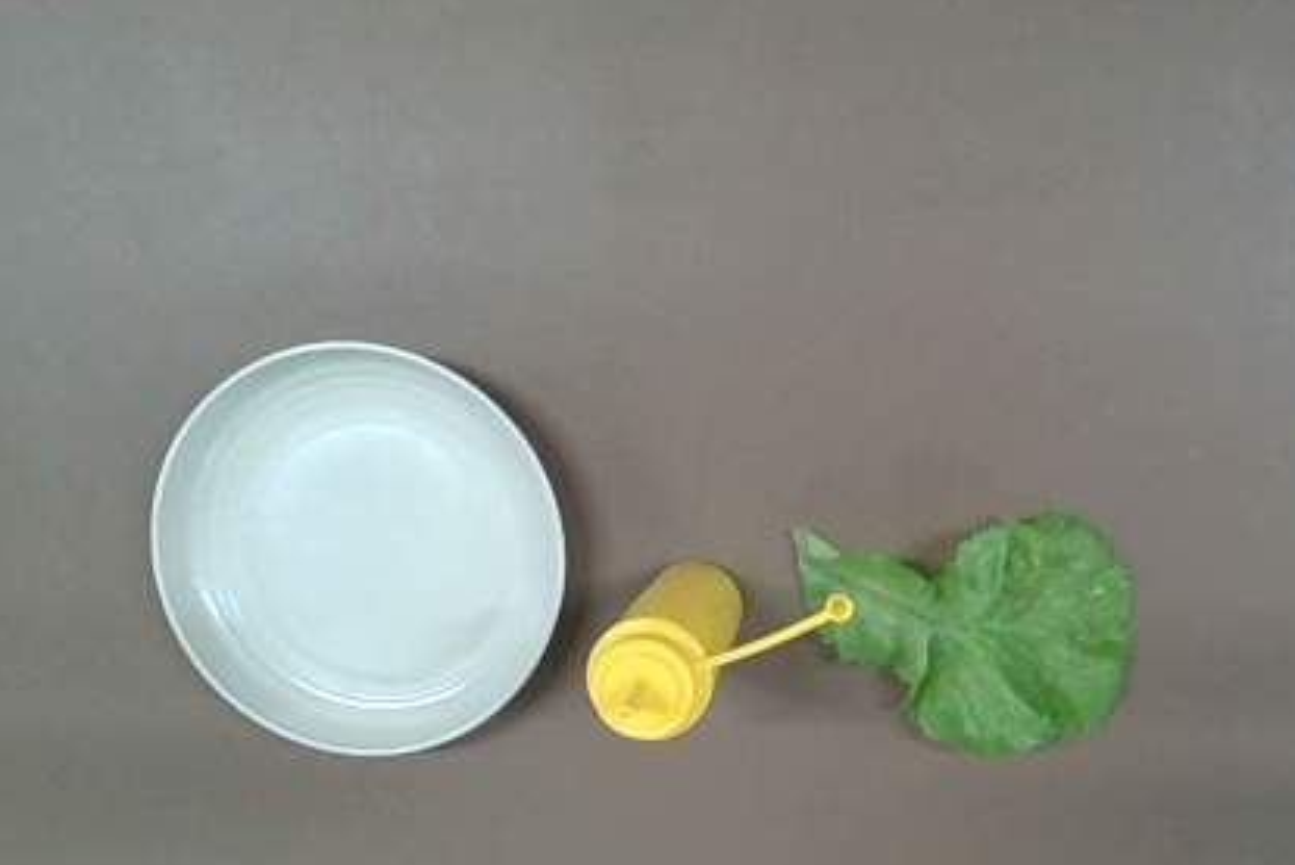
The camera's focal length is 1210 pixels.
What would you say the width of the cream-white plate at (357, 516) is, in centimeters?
~19.5 centimeters.
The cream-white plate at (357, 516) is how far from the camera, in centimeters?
~58.4 centimeters.
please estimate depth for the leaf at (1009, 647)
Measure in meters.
~0.572 meters.
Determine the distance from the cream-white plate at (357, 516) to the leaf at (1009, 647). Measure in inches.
~12.6 inches.
